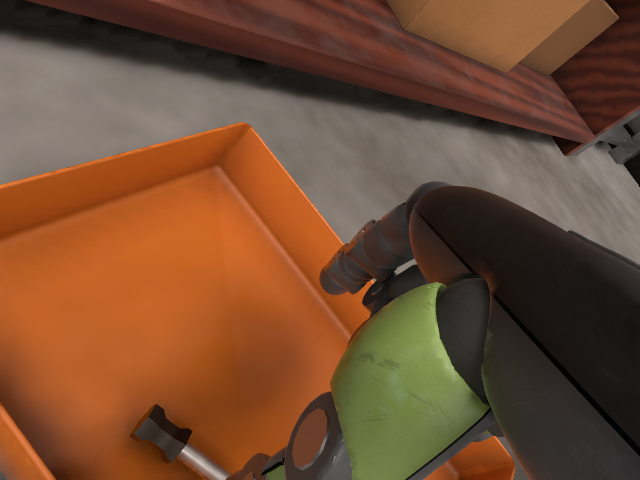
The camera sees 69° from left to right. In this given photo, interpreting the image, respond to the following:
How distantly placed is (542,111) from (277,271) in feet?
2.55

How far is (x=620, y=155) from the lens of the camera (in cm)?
152.2

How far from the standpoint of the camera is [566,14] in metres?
0.82

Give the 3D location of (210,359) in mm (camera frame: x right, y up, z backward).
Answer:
(-75, -82, -321)

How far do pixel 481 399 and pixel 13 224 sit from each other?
0.931 feet

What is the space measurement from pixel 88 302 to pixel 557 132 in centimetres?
100.4

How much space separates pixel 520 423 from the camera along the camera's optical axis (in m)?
0.07

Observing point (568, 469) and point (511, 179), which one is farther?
point (511, 179)

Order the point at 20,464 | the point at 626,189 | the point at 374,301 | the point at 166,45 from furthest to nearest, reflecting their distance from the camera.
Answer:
the point at 626,189 → the point at 166,45 → the point at 20,464 → the point at 374,301

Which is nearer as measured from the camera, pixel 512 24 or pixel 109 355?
pixel 109 355

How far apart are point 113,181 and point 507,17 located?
699 millimetres

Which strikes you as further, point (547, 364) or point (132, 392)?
point (132, 392)

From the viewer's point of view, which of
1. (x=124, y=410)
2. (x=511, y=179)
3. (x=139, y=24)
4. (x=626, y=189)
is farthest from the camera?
(x=626, y=189)

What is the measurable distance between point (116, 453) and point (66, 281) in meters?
0.11

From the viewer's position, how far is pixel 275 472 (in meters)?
0.11

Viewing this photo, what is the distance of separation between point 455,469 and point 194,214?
0.31 meters

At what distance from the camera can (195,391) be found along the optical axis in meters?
0.30

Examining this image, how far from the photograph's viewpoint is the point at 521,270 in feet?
0.27

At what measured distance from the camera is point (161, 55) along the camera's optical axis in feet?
1.50

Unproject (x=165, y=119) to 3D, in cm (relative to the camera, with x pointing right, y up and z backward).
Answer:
(-13.7, 10.7, -41.7)

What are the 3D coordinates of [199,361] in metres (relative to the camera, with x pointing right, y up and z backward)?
(-0.081, -0.082, -0.316)

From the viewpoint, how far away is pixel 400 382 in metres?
0.09

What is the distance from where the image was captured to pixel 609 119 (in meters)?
1.11
